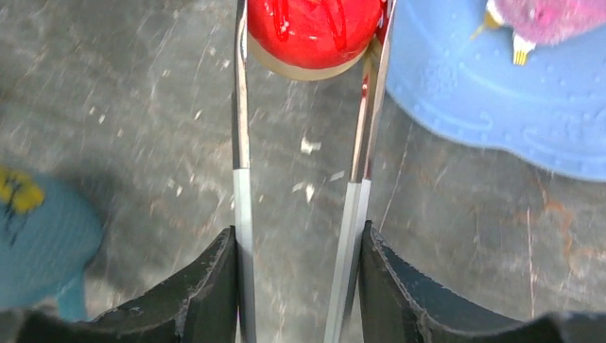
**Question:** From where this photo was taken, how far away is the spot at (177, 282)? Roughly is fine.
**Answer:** 9 cm

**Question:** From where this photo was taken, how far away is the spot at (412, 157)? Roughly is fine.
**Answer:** 22 cm

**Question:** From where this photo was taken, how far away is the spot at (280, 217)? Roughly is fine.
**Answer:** 22 cm

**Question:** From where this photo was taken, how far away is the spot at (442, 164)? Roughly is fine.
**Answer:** 22 cm

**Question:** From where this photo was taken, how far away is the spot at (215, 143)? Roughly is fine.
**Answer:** 23 cm

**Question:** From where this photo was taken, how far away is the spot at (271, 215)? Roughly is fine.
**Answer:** 22 cm

